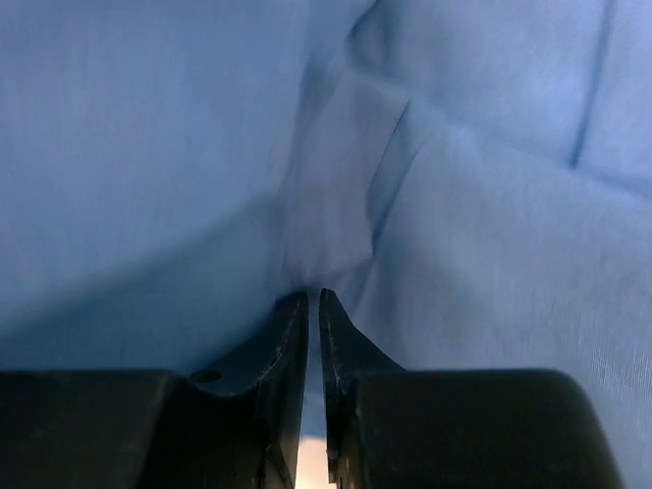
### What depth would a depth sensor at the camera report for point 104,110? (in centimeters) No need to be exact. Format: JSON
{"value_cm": 15}

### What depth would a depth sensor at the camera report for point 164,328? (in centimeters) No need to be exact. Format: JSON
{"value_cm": 17}

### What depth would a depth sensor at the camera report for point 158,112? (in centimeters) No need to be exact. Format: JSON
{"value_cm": 15}

